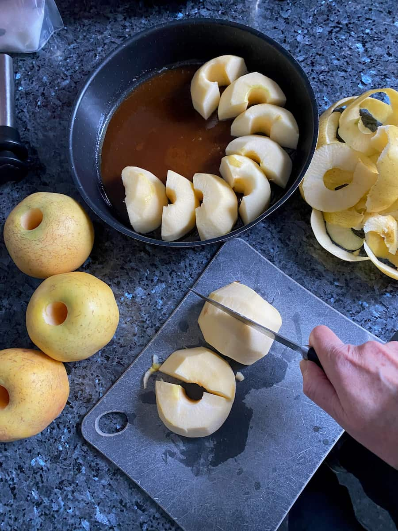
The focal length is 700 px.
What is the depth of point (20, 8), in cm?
74.3
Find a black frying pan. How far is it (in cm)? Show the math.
Location: (170, 55)
Edge pixels: (69, 137), (298, 65)
Apparent size = √((298 − 69)² + (137 − 65)²) = 240 px
Physical size ≈ 23.5 cm
Depth = focal length × physical size ÷ apparent size = 700 × 23.5 ÷ 240 = 68.5 cm
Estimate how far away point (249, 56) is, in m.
0.698
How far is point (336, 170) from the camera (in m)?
0.655
